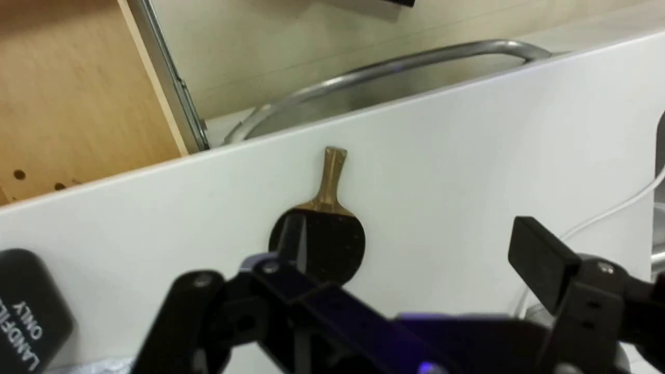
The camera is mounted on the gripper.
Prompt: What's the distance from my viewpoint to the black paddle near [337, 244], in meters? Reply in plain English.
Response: In this image, the depth of the black paddle near [337, 244] is roughly 0.587 m.

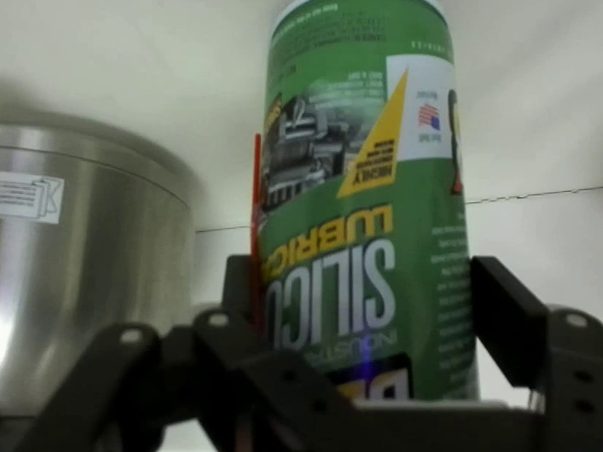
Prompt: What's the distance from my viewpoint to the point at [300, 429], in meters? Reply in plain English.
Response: In this image, the depth of the point at [300, 429] is roughly 0.082 m.

